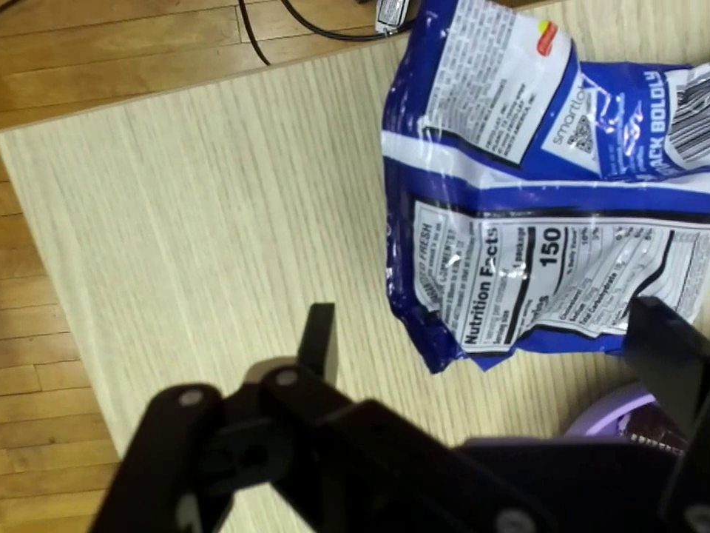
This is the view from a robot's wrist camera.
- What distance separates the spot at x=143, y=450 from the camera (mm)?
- 93mm
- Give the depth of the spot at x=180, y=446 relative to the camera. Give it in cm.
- 9.3cm
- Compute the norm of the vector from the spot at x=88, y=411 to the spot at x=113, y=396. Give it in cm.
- 97.7cm
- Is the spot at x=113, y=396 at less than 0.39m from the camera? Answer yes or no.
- yes
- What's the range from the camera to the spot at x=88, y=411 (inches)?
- 43.8in
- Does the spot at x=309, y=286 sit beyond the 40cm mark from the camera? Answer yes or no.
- no
